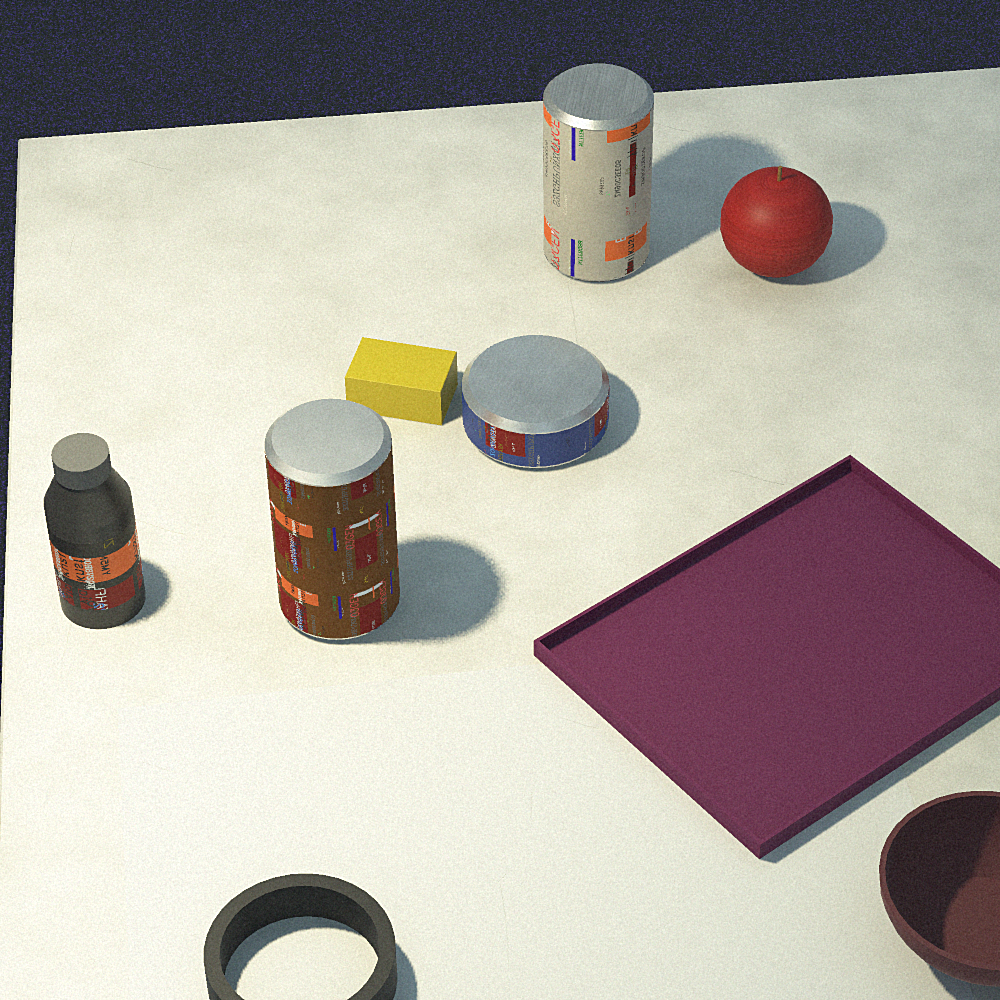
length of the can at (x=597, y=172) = 0.13 meters.
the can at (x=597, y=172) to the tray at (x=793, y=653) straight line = 0.34 meters.
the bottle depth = 1.47 meters.
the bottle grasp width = 0.05 meters.
